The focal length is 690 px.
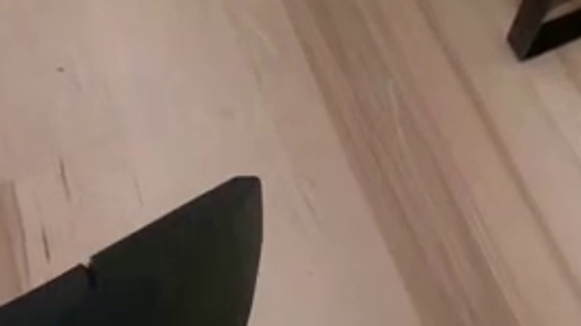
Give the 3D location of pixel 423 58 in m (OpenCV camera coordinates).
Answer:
(0.050, -0.039, 0.250)

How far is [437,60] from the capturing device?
249 mm

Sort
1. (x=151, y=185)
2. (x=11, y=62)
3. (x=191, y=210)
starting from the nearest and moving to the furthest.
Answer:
(x=191, y=210)
(x=151, y=185)
(x=11, y=62)

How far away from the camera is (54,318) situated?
6.8 centimetres

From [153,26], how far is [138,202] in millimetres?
69

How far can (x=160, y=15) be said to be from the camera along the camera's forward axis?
26.8cm

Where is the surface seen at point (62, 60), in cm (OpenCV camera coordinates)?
(-8.2, -3.9, 26.5)

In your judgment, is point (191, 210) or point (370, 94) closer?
point (191, 210)

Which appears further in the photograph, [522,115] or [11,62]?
[11,62]

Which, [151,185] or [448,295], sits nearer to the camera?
[448,295]

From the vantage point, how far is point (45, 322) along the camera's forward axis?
67 mm

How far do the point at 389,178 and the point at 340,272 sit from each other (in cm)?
3.5

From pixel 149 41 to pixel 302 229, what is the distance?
94 millimetres

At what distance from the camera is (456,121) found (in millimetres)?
239

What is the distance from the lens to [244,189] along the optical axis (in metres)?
0.10

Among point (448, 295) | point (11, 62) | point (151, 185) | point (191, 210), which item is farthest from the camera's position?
point (11, 62)

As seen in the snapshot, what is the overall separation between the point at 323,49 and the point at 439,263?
89 mm

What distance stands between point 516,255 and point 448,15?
0.310 ft

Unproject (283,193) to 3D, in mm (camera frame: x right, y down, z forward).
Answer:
(-1, 10, 237)

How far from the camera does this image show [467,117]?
240mm

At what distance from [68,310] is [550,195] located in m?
0.19

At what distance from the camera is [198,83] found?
0.26 m

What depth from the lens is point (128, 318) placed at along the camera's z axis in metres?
0.07
